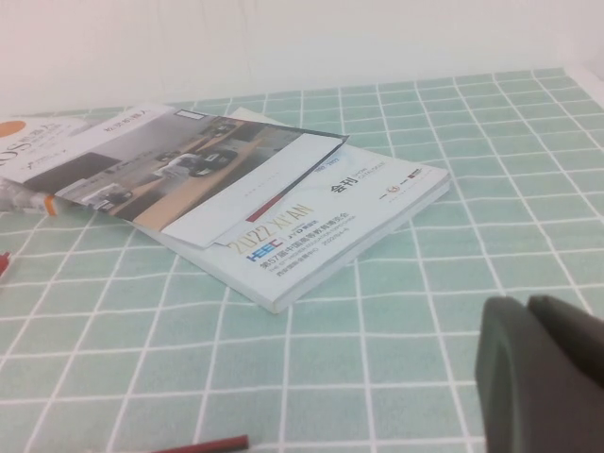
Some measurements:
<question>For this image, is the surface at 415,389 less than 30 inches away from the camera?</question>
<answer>yes</answer>
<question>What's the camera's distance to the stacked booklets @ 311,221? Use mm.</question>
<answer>470 millimetres</answer>
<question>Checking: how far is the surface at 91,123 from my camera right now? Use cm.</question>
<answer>71.5 centimetres</answer>
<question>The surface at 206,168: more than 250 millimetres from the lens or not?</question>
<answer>yes</answer>
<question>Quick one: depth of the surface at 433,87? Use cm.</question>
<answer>75.4 centimetres</answer>
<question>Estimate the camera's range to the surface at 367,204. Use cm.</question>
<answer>48.6 centimetres</answer>
